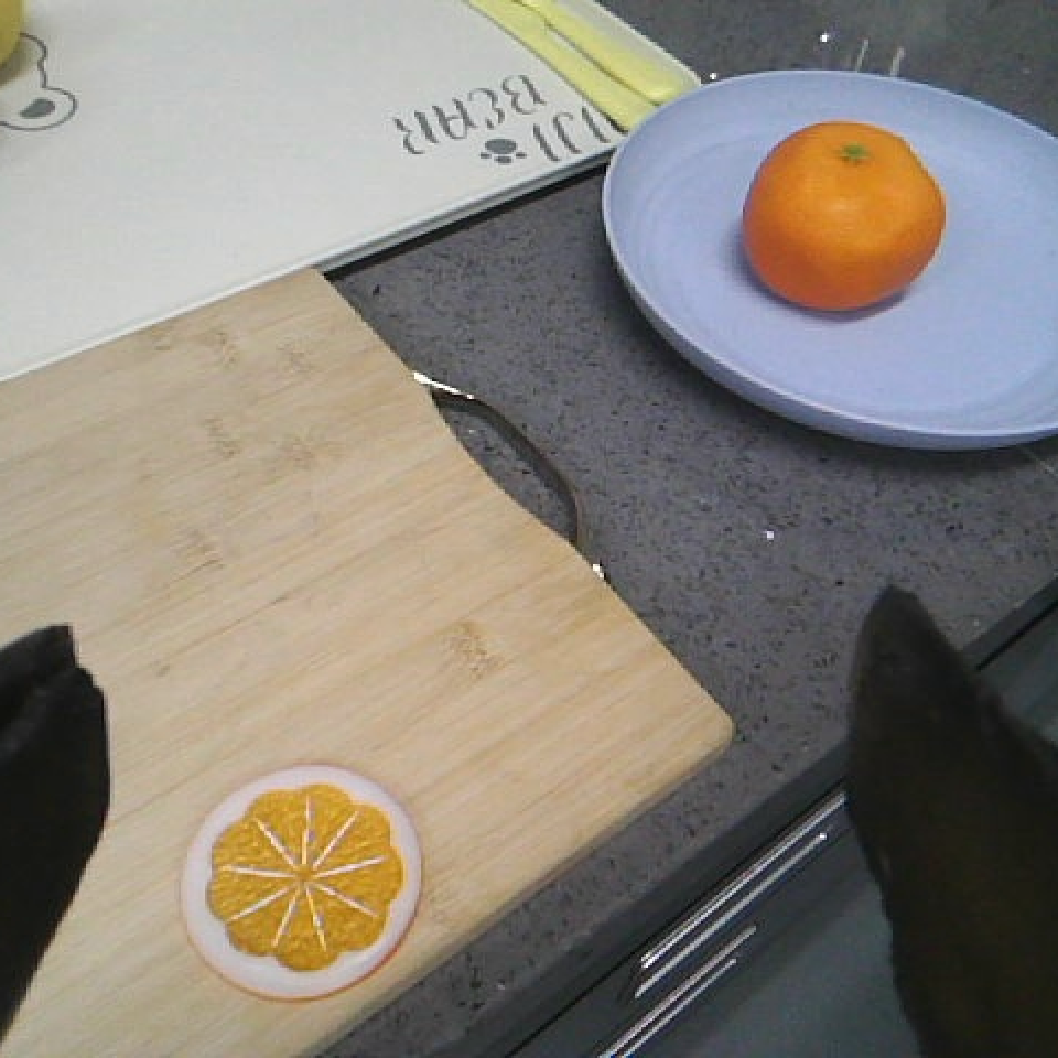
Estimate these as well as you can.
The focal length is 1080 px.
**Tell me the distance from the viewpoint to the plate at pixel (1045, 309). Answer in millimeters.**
447 mm

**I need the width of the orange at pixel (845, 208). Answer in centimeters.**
7.3 cm

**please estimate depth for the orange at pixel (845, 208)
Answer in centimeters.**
39.5 cm

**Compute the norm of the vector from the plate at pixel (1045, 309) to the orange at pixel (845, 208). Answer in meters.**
0.115 m

